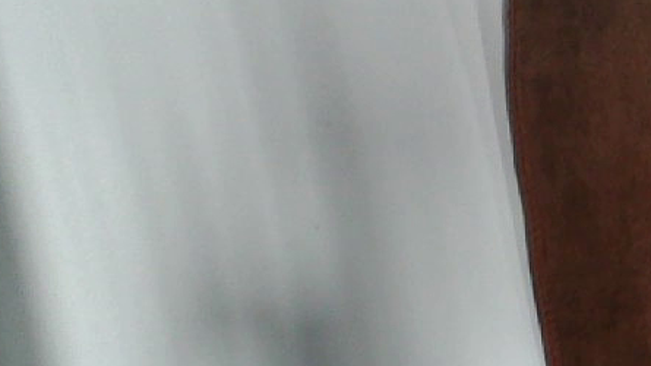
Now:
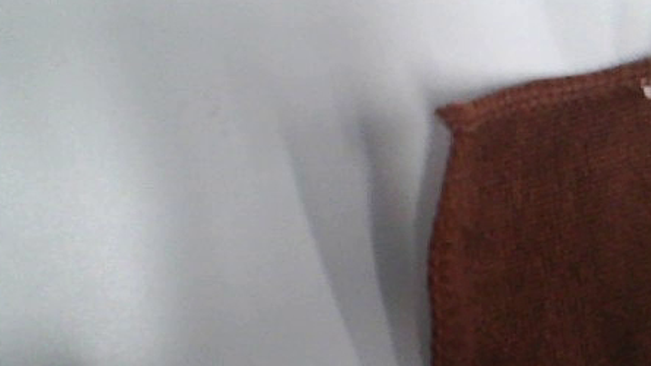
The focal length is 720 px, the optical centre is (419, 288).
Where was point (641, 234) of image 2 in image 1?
[643, 12]
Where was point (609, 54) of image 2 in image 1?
out of view
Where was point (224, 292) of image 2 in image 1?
[389, 28]
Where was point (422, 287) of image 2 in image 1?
[502, 35]
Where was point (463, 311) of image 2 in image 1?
[527, 50]
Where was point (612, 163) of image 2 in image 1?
out of view
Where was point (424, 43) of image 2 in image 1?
out of view
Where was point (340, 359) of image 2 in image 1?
[452, 75]
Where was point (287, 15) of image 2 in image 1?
out of view
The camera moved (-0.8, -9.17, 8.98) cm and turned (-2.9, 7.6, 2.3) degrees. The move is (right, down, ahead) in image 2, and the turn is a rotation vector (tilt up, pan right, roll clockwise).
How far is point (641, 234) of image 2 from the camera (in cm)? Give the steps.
Same point in image 1: (643, 12)
Lens distortion: small
Corrected for the turn = (643, 12) rotated by (2.9, -7.6, -2.3) degrees = (534, -28)
Shift in y = -28 - 234 = -262 px
Pixels from centre = -28 - 288 = -316 px
Depth = (focal length × move down - pixels from centre × move ahead) / shift = (720 × (-9.17) - (-316) × 8.98) / (-262) = (-6602.4 - (-2837.68)) / (-262) = -3764.72 / (-262) = 14.4 cm
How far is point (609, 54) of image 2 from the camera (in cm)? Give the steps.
Same point in image 1: out of view, so can't triangulate
Estimated depth ≈ 14.1 cm
